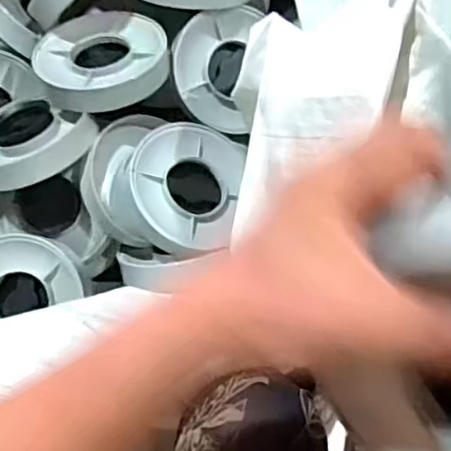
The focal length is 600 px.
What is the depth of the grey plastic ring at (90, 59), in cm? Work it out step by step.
Endpoints: (31, 61), (170, 61)
Physical span ~ 16.6 cm
Apparent span = 170 - 31 = 139 px
Distance = focal length * physical span / apparent span = 600 * 16.6 / 139 = 71.7 cm
